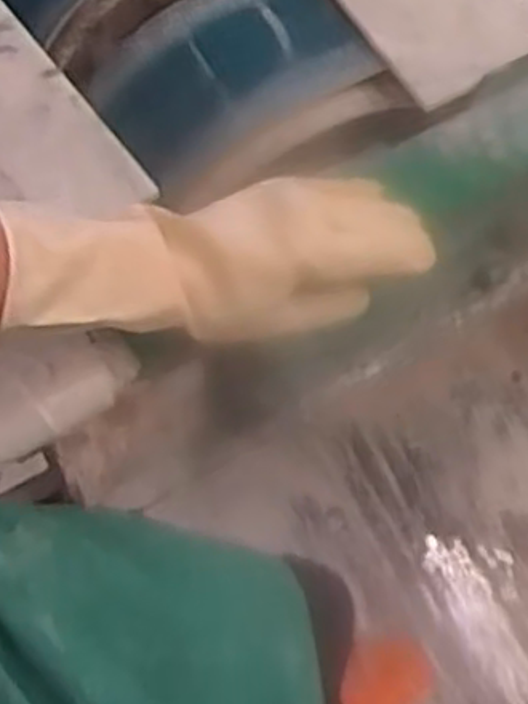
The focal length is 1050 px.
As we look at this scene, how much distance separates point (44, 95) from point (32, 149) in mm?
43

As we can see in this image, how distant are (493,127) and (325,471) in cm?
72.4

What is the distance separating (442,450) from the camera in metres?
1.375

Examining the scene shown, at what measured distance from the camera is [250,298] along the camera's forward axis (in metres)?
0.570

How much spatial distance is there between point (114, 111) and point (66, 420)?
214 millimetres

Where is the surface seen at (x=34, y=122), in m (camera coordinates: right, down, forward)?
(-0.147, -0.148, 0.677)

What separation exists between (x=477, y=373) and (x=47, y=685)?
92.6cm

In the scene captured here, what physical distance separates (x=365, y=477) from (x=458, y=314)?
553 millimetres

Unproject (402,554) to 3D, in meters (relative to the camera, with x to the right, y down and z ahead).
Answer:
(0.178, 0.254, 1.351)

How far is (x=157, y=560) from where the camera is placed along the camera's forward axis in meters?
0.616

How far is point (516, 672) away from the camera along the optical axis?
1292mm

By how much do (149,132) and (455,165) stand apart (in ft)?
0.656

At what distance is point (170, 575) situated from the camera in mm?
612

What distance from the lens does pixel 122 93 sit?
27.09 inches

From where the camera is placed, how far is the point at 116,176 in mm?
654

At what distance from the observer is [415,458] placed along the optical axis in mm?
1371

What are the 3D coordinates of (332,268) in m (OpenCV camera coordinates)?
(0.038, -0.047, 0.580)

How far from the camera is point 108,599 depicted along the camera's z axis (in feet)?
1.918
